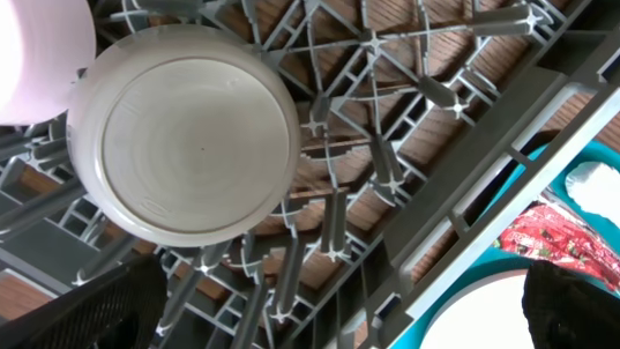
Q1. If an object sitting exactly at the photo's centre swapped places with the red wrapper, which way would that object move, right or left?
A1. right

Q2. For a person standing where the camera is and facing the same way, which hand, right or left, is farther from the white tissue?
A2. left

